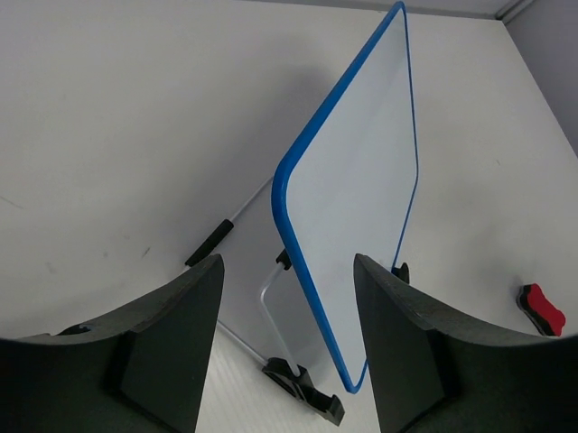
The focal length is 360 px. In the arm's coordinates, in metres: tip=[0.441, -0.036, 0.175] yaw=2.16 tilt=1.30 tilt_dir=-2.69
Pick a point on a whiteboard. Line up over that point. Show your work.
Whiteboard: pixel (346, 180)
Spot straight below the gripper: (202, 311)
Error right in the image ~ 0.063 m
Error up in the image ~ 0.076 m
Image right, in the arm's axes = (cos(yaw), sin(yaw)) = (cos(2.16), sin(2.16)) = (-0.556, 0.831)
Image up, in the arm's axes = (-sin(yaw), cos(yaw)) = (-0.831, -0.556)
Move = error right * image right + error up * image up = 0.063 * (-0.556, 0.831) + 0.076 * (-0.831, -0.556) = (-0.098, 0.010) m
New position = tip + move = (0.441, -0.036) + (-0.098, 0.010) = (0.343, -0.026) m
Length of the move = sqrt((-0.098)**2 + 0.010**2) = 0.099 m
Lined up already (within 0.02 m)? 0.099 >= 0.02, so no
